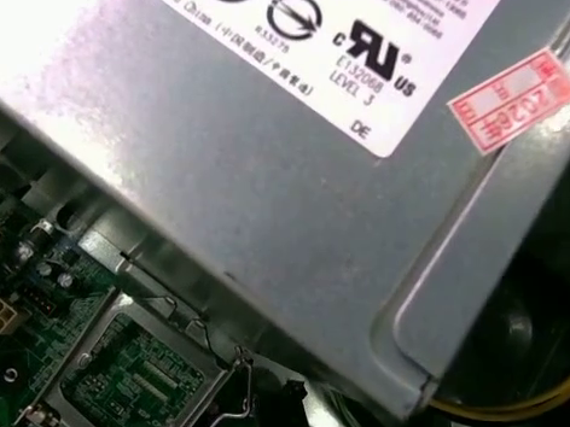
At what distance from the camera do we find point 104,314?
0.173 metres

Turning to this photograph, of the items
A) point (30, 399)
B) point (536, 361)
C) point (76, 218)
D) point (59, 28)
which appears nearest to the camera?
point (59, 28)

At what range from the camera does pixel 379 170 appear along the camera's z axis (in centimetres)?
4.9

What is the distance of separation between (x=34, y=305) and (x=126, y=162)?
151mm

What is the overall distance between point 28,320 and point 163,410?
60 millimetres

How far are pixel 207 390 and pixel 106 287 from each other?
54 millimetres

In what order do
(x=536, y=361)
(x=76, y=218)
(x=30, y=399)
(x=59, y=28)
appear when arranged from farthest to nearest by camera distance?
(x=536, y=361), (x=76, y=218), (x=30, y=399), (x=59, y=28)

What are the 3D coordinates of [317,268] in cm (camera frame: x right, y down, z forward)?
(0.3, 0.5, 4.6)

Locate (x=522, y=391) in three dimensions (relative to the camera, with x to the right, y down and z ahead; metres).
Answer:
(0.099, 0.075, 0.205)

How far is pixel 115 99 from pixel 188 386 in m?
0.149

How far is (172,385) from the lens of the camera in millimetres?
172

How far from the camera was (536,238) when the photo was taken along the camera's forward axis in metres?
0.196

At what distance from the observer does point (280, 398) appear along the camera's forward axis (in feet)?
0.416

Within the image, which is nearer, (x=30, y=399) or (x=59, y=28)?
(x=59, y=28)

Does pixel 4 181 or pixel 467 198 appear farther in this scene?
pixel 4 181

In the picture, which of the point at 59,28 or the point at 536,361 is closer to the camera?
the point at 59,28

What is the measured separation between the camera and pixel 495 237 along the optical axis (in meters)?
0.050

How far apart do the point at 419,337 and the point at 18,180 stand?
182 mm

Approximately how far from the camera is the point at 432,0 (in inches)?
2.17

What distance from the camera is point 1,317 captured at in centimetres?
15.6

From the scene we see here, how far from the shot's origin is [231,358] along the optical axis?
177 millimetres

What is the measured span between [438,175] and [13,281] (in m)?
0.169

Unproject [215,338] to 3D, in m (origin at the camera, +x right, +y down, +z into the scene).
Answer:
(-0.026, 0.047, 0.177)
